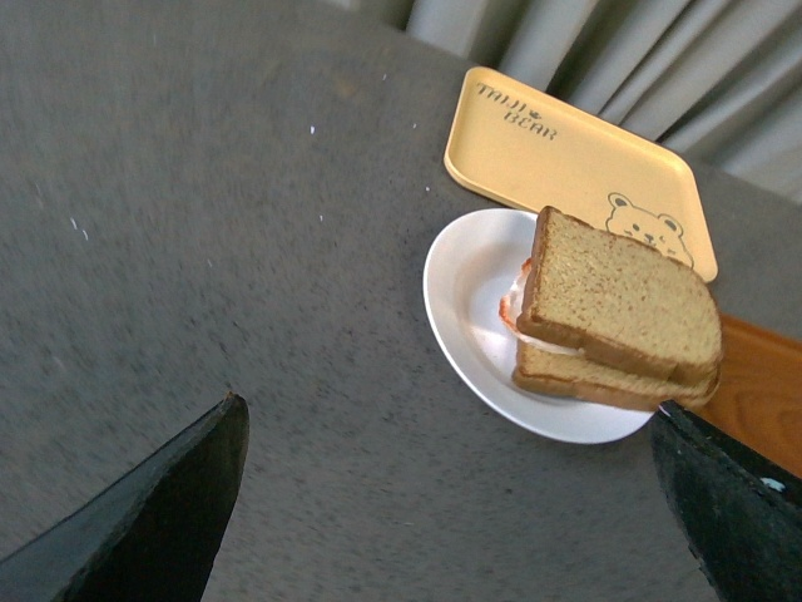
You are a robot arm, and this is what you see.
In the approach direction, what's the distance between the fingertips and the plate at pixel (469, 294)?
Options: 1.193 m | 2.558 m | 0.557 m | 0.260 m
0.260 m
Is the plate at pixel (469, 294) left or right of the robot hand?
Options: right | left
right
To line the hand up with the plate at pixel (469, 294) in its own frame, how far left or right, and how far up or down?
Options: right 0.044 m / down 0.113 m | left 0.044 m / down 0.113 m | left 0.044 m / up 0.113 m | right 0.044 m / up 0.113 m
right 0.044 m / down 0.113 m
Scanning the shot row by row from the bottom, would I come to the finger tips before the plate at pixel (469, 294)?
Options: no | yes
yes
